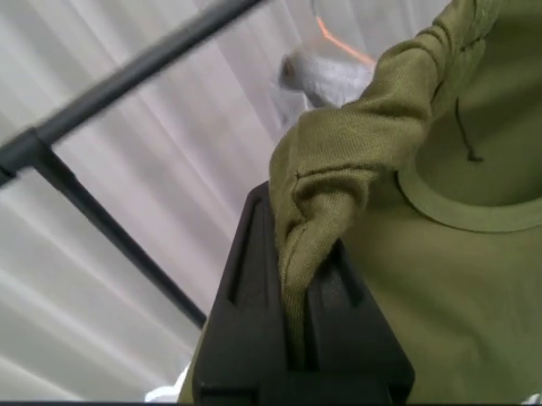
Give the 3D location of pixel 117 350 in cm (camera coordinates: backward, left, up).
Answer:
(-118.8, 51.5, -49.5)

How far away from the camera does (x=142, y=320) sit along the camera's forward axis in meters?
1.181

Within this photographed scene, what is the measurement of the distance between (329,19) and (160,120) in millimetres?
553

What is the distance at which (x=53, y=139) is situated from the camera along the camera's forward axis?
33.0 cm

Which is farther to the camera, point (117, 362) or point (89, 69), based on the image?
point (117, 362)

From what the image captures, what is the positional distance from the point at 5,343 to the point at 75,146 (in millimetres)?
612

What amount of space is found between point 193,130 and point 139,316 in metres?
0.631

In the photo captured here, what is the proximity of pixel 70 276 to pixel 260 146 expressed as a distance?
2.209 feet

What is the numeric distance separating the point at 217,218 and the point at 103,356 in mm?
602

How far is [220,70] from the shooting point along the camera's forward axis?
0.981 m

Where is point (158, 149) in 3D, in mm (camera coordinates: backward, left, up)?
(-995, 314, 148)

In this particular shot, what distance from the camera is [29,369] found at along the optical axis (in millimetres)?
1053

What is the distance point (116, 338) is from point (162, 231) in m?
0.403

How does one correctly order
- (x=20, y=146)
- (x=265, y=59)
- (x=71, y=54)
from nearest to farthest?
1. (x=20, y=146)
2. (x=71, y=54)
3. (x=265, y=59)

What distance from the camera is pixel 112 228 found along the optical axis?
1.303 ft

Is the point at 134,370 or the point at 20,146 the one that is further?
the point at 134,370

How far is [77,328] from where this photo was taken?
108.3 cm

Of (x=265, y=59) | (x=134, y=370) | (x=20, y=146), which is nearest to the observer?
(x=20, y=146)

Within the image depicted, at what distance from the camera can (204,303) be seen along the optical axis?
1274 millimetres

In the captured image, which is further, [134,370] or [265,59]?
[134,370]

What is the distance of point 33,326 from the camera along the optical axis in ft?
3.308

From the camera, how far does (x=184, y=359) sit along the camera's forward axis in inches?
52.33

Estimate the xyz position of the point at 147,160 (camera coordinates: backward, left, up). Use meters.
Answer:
(-0.996, 0.346, 0.117)
